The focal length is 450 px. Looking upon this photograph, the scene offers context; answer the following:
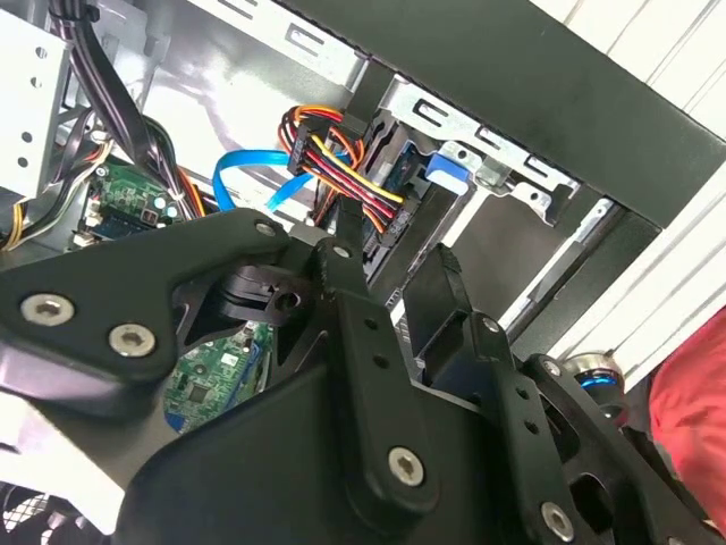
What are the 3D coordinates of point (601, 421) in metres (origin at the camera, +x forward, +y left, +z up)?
(0.101, -0.054, -0.034)

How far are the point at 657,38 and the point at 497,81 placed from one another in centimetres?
24.5

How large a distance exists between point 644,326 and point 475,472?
438 millimetres

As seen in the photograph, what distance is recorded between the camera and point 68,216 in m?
0.333

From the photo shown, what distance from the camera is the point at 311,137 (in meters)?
0.176

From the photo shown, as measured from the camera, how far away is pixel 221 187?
0.176 meters

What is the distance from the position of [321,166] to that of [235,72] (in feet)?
0.535

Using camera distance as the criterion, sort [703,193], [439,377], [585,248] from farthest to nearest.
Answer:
[703,193] → [585,248] → [439,377]

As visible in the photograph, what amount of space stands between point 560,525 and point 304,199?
303mm

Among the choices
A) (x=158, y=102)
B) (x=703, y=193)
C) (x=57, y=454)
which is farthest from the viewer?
(x=703, y=193)

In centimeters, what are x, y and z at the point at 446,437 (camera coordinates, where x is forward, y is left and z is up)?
(8.0, -1.5, -3.0)

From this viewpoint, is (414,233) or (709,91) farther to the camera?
(709,91)

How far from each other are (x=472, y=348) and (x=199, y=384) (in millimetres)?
366

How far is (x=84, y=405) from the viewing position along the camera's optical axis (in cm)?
6.1

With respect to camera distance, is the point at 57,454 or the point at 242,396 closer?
the point at 57,454

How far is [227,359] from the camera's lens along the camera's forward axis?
15.83 inches

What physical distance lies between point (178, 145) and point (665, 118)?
292mm

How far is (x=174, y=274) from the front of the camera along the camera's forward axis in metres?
0.080

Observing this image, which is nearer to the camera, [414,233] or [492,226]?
[414,233]

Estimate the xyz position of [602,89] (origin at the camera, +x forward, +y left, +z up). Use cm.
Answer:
(14.6, -7.9, 5.9)

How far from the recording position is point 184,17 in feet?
0.914

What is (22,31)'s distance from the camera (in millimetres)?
140

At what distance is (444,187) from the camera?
0.183 meters
